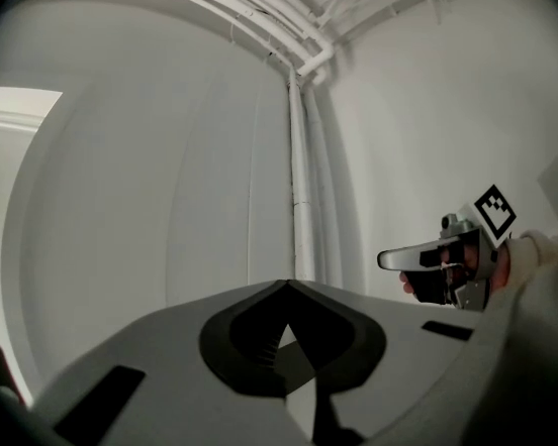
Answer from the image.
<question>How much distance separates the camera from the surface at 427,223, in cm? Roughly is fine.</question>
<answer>Looks like 66 centimetres.</answer>
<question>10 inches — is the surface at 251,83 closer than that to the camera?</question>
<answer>no</answer>
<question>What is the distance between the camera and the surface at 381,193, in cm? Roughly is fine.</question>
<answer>Depth: 86 centimetres.</answer>
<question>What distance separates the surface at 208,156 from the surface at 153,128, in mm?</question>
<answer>approx 231 millimetres</answer>
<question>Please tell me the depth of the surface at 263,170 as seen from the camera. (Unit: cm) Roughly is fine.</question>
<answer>Somewhere near 69 centimetres.</answer>
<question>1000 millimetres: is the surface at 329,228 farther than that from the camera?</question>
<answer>no</answer>
